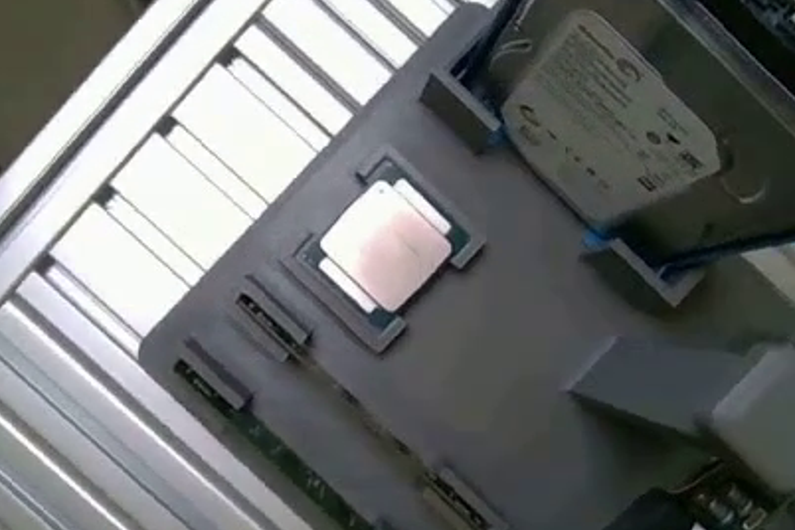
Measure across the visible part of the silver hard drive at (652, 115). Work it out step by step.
Real span ≈ 9.9 cm
Edge pixels: (520, 4), (788, 229)
Span in pixels = √((788 - 520)² + (229 - 4)²) = 350 px
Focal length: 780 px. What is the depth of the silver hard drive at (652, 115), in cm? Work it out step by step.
Depth = focal length × real span / span in pixels = 780 × 9.9 / 350 = 22.1 cm
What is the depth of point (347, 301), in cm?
31.7
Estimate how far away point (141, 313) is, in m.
0.336
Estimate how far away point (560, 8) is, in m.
0.211
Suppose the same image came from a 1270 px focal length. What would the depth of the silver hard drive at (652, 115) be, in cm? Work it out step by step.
Depth = focal length × real span / span in pixels = 1270 × 9.9 / 350 = 35.9 cm
